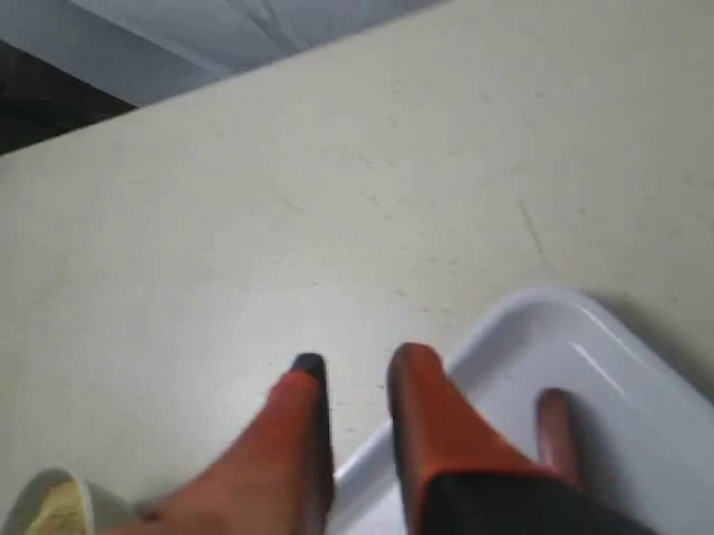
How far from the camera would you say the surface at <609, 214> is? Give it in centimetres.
I'd estimate 21.3 cm.
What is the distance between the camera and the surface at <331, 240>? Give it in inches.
12.3 in or so.
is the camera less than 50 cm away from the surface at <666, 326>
yes
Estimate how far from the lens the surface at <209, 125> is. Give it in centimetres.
Somewhere near 45.1 cm.
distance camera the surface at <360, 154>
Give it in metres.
Around 0.318 m.
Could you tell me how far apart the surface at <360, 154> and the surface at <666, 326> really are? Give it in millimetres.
The distance is about 183 mm.
